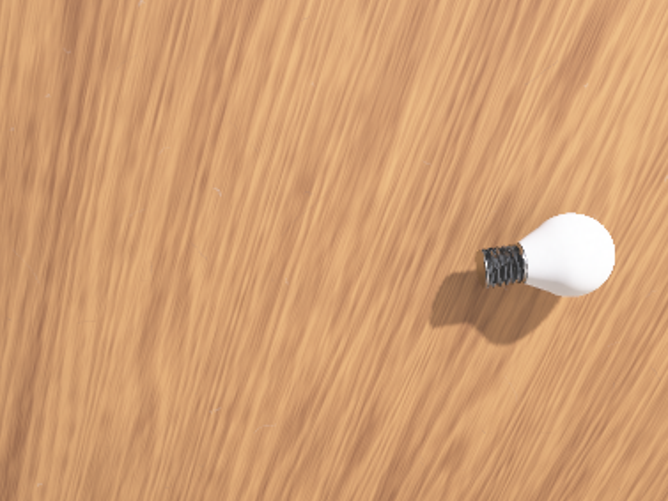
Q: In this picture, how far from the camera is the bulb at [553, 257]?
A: The depth is 7.5 in.
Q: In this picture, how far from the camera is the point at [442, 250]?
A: The depth is 8.3 in.
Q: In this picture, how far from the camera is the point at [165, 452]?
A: The depth is 8.9 in.
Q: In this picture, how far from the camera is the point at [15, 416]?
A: The depth is 8.5 in.
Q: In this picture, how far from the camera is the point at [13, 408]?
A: The depth is 8.5 in.
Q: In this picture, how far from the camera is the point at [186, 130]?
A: The depth is 7.5 in.
